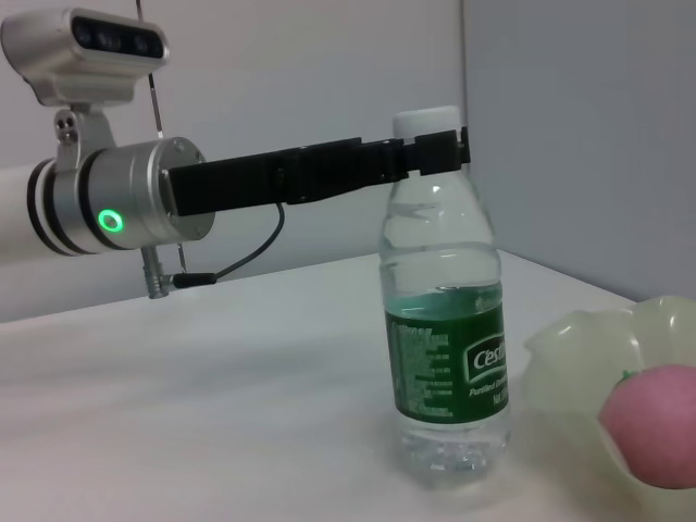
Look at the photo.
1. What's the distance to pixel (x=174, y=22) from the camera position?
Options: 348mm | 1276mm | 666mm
666mm
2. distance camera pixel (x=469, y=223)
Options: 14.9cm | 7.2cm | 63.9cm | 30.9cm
30.9cm
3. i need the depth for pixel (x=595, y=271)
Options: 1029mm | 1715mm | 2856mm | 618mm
618mm
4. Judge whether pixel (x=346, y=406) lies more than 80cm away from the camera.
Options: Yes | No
No
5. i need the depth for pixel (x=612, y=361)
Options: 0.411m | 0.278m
0.411m
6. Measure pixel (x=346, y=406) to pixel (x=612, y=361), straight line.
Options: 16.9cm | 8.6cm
16.9cm
